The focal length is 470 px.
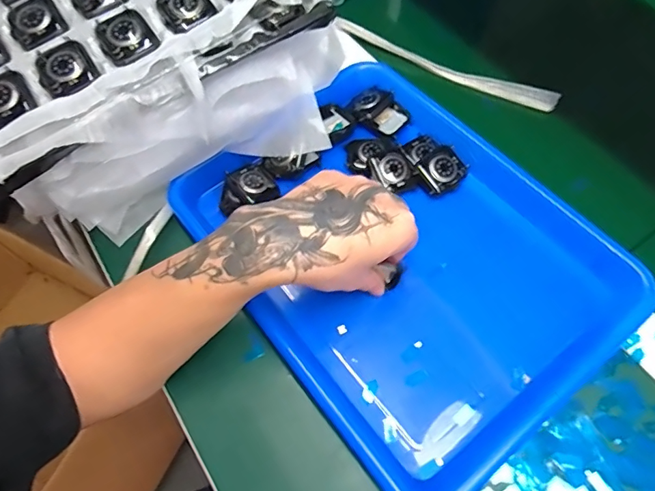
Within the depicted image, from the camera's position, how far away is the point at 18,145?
0.31 meters

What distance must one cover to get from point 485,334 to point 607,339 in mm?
80

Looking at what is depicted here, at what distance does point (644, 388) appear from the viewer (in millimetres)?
348

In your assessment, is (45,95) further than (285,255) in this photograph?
Yes

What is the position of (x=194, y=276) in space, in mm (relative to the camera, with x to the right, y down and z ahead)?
(-82, 19, 290)

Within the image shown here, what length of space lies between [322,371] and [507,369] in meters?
0.14

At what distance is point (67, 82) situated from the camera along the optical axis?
0.33m

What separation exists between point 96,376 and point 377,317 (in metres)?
0.21

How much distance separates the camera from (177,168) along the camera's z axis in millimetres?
404

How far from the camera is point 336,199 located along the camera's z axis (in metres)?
0.30

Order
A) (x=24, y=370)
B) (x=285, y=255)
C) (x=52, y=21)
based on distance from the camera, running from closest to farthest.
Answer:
(x=285, y=255)
(x=24, y=370)
(x=52, y=21)

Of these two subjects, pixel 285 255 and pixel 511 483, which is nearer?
pixel 285 255

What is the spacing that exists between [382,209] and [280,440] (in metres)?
0.18

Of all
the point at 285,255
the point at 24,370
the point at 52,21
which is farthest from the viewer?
the point at 52,21

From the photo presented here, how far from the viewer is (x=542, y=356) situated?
14.02 inches

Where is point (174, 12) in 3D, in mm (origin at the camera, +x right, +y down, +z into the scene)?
(-114, -174, 345)

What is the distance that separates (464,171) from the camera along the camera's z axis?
0.42 metres

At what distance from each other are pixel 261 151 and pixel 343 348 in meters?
0.19

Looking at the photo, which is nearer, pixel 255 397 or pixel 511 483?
pixel 511 483

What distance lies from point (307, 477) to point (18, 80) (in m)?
0.35

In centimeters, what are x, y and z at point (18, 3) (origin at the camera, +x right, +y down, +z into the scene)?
(-23.8, -18.6, 35.3)

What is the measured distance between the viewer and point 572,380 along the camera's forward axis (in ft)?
1.07

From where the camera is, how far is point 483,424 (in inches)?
13.30
